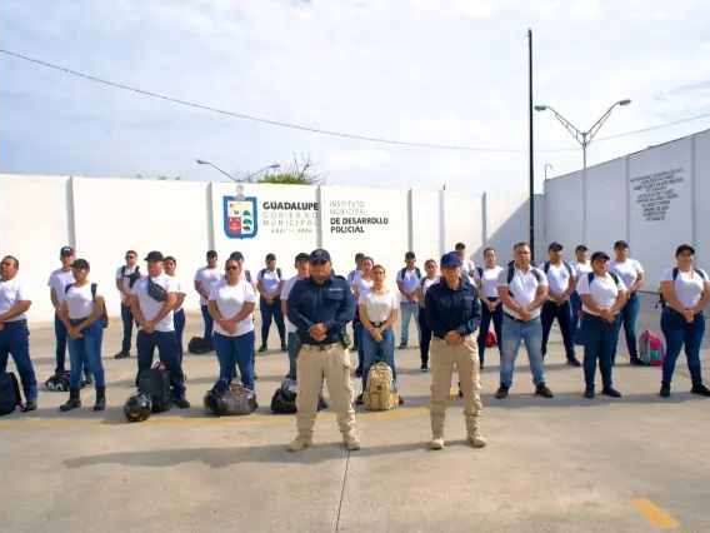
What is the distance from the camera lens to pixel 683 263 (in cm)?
706

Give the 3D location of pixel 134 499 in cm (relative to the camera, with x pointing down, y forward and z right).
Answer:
(174, 432, -165)

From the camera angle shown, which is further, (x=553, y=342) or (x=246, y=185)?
(x=246, y=185)

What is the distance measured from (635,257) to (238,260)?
18.2 m

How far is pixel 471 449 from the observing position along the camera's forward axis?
526 centimetres

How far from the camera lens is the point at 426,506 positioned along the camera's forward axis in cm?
414

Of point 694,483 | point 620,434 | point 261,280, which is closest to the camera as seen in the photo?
point 694,483

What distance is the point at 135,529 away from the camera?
12.6 ft

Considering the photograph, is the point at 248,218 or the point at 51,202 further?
the point at 248,218

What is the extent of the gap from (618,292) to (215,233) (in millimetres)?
13732

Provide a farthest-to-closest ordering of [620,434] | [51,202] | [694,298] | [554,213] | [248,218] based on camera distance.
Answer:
[554,213] > [248,218] > [51,202] > [694,298] > [620,434]

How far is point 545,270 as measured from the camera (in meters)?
9.16

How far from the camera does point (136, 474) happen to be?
15.8ft

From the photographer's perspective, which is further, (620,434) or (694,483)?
(620,434)

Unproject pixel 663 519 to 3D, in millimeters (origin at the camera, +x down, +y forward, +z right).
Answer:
(1670, 3861, 2032)

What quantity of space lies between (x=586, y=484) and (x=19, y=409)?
628 centimetres

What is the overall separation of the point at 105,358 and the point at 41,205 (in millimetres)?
7902

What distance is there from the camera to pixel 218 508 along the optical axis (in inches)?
163

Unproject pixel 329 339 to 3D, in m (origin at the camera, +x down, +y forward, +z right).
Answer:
(0.67, 5.31, -0.24)

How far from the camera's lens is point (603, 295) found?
23.1 feet

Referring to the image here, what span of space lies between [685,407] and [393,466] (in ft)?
12.3

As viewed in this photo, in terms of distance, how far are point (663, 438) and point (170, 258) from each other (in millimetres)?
7851

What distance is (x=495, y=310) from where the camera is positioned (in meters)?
8.75
